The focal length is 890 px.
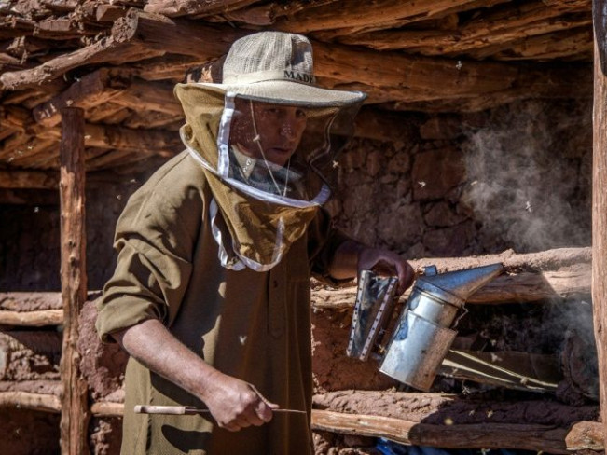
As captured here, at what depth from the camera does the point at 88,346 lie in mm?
6529

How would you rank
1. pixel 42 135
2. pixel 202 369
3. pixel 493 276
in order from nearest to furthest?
pixel 202 369 < pixel 493 276 < pixel 42 135

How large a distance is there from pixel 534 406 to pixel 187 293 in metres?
2.12

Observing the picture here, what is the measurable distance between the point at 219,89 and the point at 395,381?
3150mm

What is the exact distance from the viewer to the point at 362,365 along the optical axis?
555 centimetres

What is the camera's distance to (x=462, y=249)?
20.4ft

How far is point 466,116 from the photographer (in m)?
6.38

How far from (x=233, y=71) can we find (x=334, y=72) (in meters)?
2.41

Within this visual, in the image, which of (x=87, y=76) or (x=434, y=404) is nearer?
(x=434, y=404)

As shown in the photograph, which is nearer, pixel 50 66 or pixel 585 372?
pixel 585 372

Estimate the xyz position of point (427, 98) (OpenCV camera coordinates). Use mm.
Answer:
(836, -871, 6020)

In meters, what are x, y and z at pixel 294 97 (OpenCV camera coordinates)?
(-0.03, -0.41, 2.79)

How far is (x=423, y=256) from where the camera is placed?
20.9 ft

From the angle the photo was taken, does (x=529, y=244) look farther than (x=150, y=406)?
Yes

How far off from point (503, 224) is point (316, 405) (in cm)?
180

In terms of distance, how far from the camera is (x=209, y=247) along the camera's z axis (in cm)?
288

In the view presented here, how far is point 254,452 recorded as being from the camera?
9.56ft

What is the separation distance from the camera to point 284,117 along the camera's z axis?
9.46ft

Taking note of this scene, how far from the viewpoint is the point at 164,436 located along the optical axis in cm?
283

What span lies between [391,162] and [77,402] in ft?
9.71

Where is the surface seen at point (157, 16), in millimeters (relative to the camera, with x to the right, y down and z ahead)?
(-827, -1193, 5020)

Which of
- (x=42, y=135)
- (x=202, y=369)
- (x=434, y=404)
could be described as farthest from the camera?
(x=42, y=135)

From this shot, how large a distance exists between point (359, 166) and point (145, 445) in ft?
14.0
